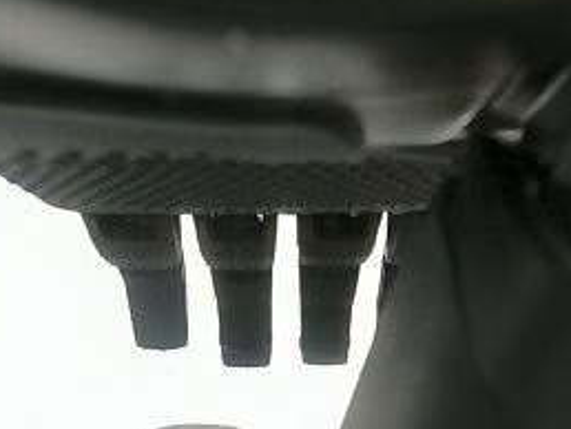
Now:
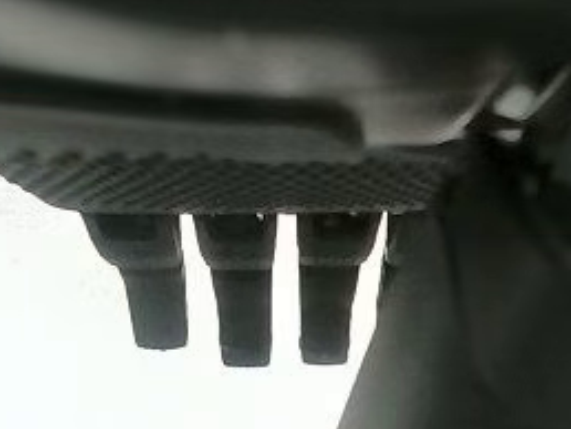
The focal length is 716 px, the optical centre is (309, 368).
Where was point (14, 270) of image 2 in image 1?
[8, 259]
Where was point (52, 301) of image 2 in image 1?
[44, 291]
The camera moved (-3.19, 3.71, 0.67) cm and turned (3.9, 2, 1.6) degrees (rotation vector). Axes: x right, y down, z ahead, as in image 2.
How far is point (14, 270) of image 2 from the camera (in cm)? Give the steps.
Match in image 1: (8, 259)
Lens distortion: small
Corrected for the turn = (8, 259) rotated by (-3.9, -2, -1.6) degrees = (-22, 316)
Parallax in y = 316 - 270 = 46 px
Pixels from centre = 316 - 368 = -52 px
Depth = (focal length * move down - pixels from centre * move ahead) / parallax = (716 * 3.71 - (-52) * 0.67) / 46 = (2656.36 - (-34.84)) / 46 = 2691.2 / 46 = 58.5 cm
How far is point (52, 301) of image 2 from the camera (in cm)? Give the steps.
Match in image 1: (44, 291)
Lens distortion: small
Corrected for the turn = (44, 291) rotated by (-3.9, -2, -1.6) degrees = (15, 347)
Parallax in y = 347 - 301 = 46 px
Pixels from centre = 347 - 368 = -21 px
Depth = (focal length * move down - pixels from centre * move ahead) / parallax = (716 * 3.71 - (-21) * 0.67) / 46 = (2656.36 - (-14.07)) / 46 = 2670.43 / 46 = 58.1 cm
